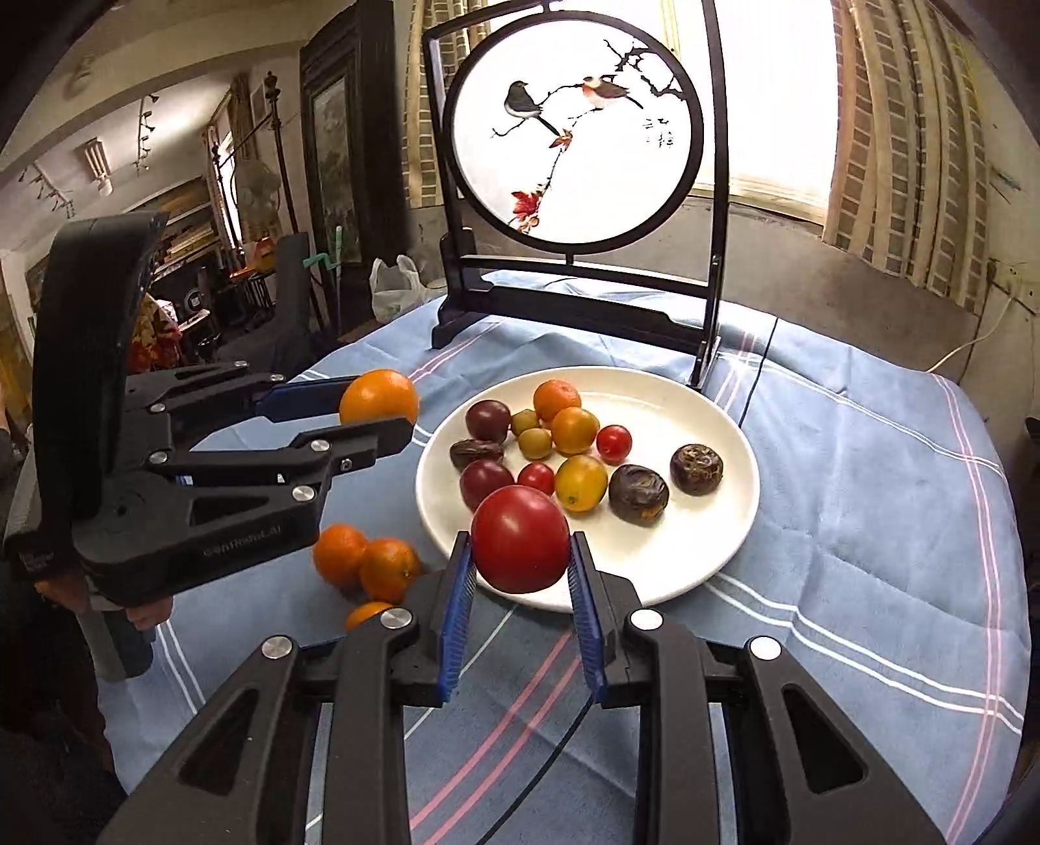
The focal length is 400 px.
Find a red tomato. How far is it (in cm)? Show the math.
Position in the image: (518, 532)
Opposite edges: (471, 539), (569, 539)
Size in pixels = 569 − 471 = 98 px
Physical size ≈ 2.9 cm
Depth = focal length × physical size ÷ size in pixels = 400 × 2.9 ÷ 98 = 11.8 cm
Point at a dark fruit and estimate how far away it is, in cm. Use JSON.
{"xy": [637, 494], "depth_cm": 26.0}
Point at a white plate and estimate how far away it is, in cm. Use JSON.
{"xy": [699, 532], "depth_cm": 25.2}
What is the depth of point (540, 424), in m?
0.35
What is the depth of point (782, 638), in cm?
18.8
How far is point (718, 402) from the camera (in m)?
0.38
